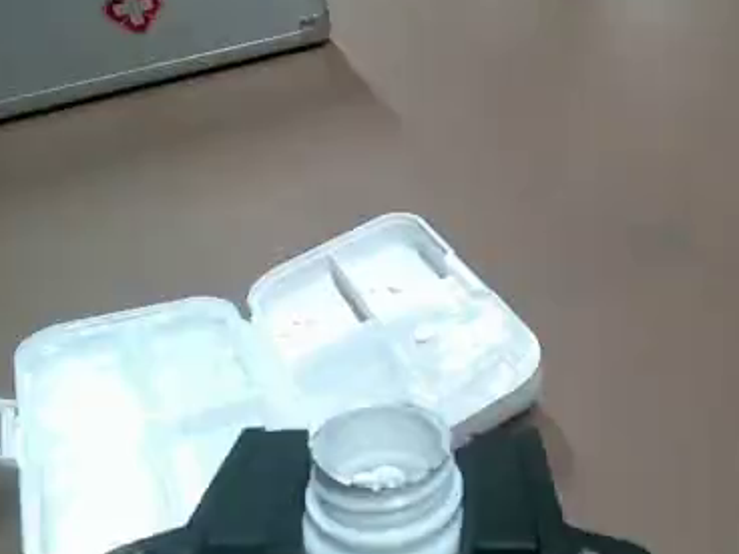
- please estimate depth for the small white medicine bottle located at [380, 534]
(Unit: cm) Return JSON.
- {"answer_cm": 12.1}
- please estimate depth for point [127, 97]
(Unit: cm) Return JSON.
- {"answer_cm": 51.5}
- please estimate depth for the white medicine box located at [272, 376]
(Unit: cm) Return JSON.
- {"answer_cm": 26.5}
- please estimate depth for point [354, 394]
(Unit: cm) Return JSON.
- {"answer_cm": 24.8}
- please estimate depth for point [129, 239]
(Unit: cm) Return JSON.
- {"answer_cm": 37.4}
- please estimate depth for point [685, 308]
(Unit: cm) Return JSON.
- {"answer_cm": 28.2}
